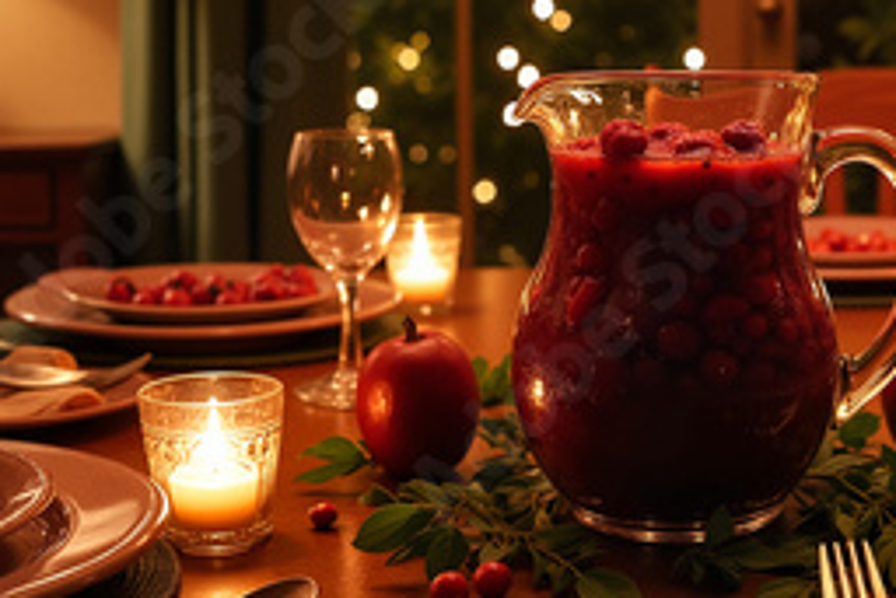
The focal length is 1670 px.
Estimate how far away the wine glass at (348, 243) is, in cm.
125.6
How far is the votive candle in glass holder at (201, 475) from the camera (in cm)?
88.0
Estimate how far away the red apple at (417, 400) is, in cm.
98.8
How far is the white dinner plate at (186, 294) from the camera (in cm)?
143.4
